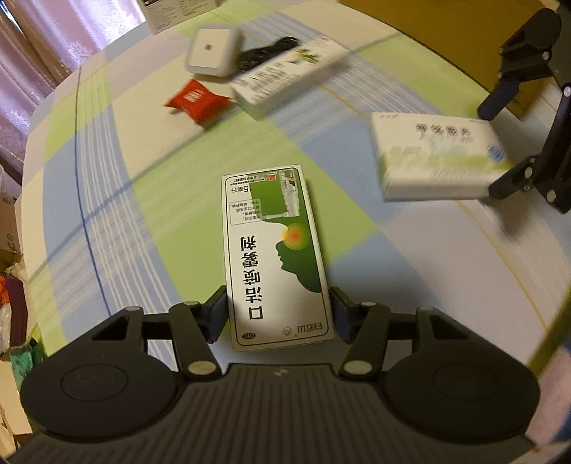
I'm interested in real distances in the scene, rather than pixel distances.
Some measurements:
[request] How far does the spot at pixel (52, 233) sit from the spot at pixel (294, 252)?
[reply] 28.2 cm
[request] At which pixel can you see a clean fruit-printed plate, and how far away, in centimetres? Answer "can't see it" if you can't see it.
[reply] can't see it
